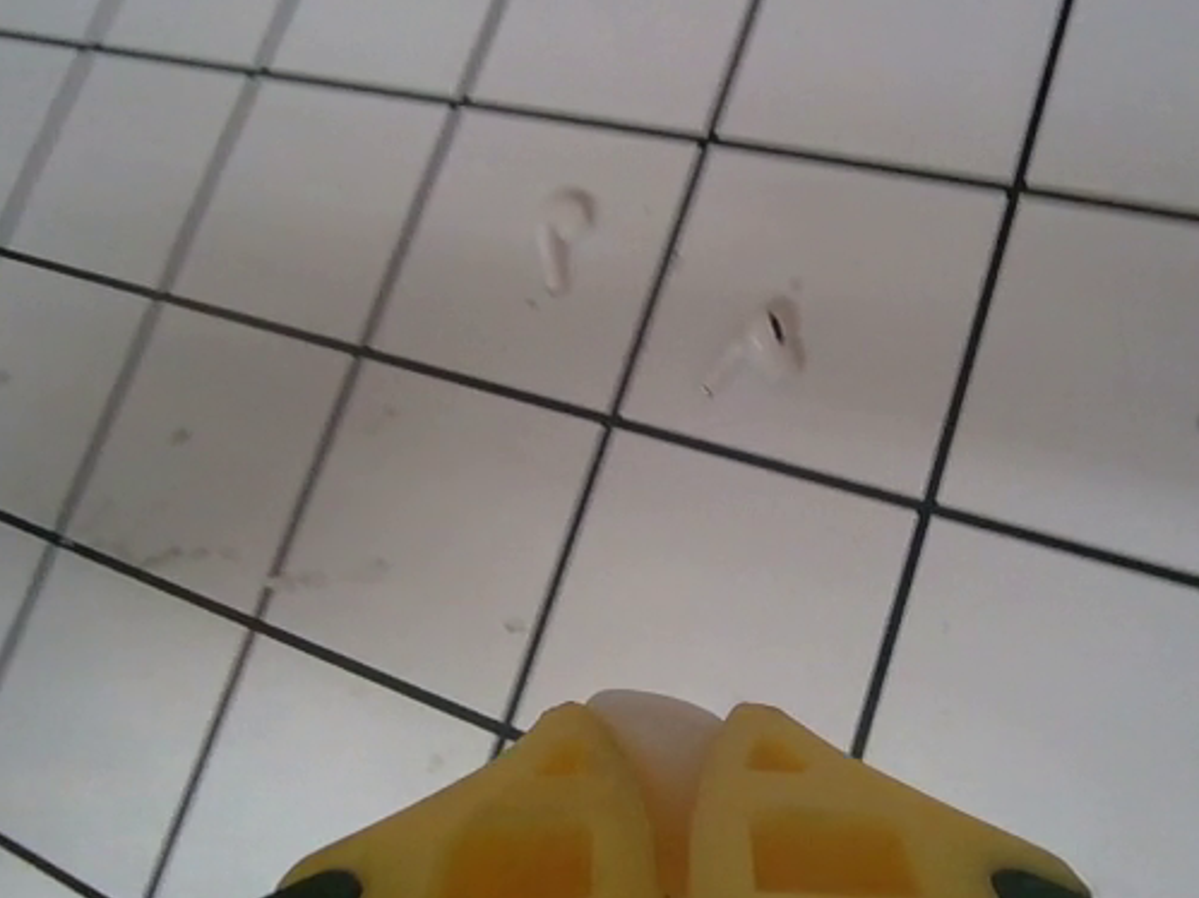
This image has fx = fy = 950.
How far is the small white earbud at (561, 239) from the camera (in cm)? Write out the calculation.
Real span: about 3.8 cm
Edge pixels: (547, 292), (576, 188)
Span in pixels = sqrt((576 - 547)^2 + (292 - 188)^2) = 108 px
Distance from the camera = focal length * real span / span in pixels = 950 * 3.8 / 108 = 33.4 cm
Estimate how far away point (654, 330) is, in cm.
30.5
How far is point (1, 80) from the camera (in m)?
0.433
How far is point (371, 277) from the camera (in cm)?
34.3
